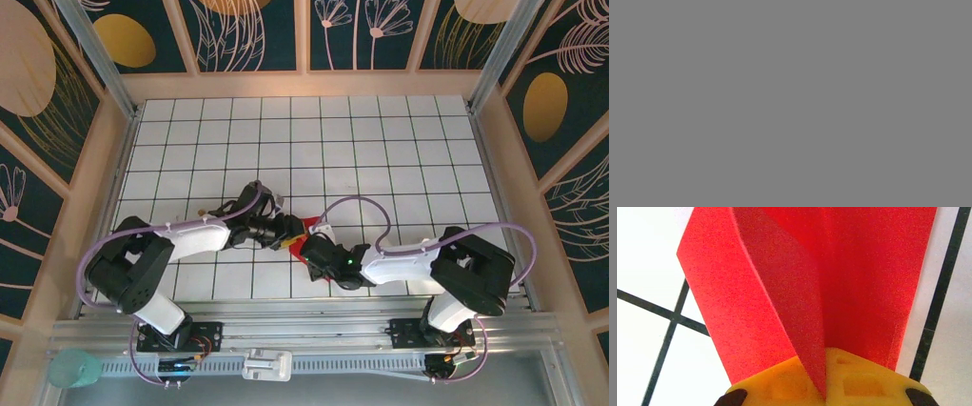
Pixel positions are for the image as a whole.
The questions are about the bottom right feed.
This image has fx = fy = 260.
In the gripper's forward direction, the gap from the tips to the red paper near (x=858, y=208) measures 3 cm.
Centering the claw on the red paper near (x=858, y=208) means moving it 1 cm right and 5 cm up.
